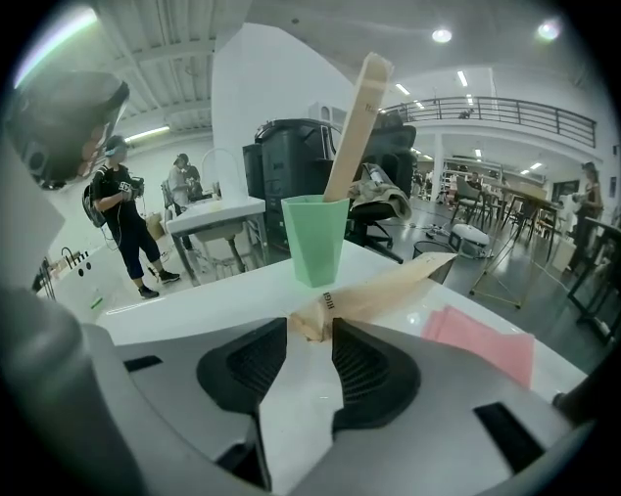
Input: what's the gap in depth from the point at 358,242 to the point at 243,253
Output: 38.2 centimetres
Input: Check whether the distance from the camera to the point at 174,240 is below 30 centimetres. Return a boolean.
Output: False
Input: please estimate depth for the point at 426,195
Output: 443.0 centimetres
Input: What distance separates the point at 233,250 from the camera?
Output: 97.8 centimetres
